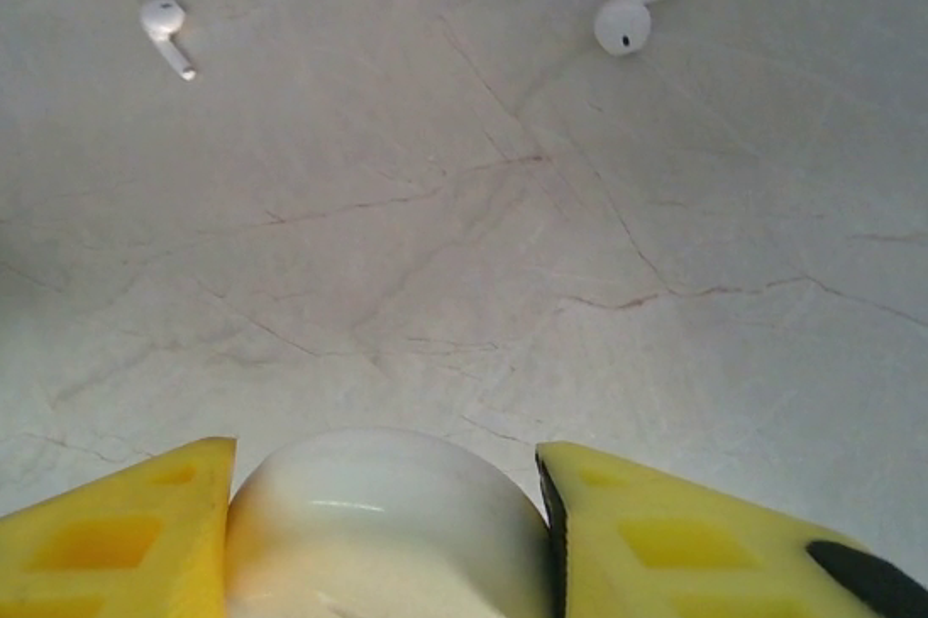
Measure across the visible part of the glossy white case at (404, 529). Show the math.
Actual span ≈ 4.2 cm
Endpoints: (229, 529), (546, 529)
Span in the image = 546 − 229 = 317 px
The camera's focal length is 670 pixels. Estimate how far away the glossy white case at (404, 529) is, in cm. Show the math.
Distance from the camera = focal length × actual span ÷ span in the image = 670 × 4.2 ÷ 317 = 8.9 cm
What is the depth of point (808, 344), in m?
0.186
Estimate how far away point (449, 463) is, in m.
0.091
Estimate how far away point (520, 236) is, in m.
0.216
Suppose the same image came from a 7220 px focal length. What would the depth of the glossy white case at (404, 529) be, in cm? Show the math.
Distance from the camera = focal length × actual span ÷ span in the image = 7220 × 4.2 ÷ 317 = 95.7 cm
